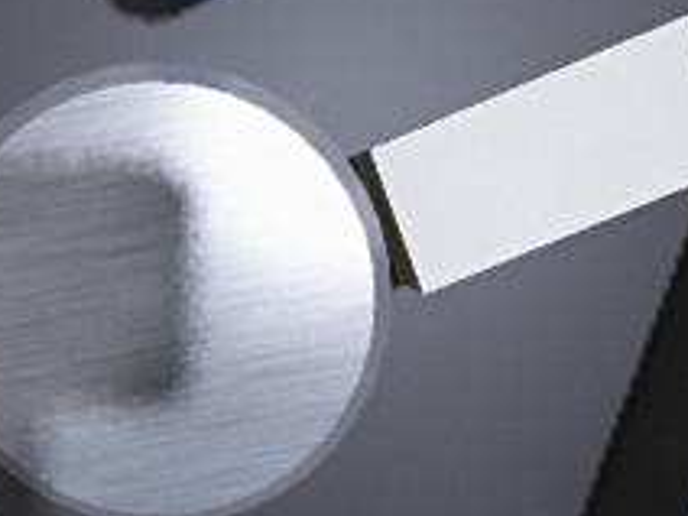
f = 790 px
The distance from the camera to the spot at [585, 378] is 18.8 centimeters.
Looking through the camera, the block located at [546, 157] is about 16.2 centimeters away.
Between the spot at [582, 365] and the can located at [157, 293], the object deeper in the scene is the spot at [582, 365].
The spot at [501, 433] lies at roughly 18.6 centimeters from the camera.
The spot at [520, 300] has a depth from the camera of 18.4 centimeters.
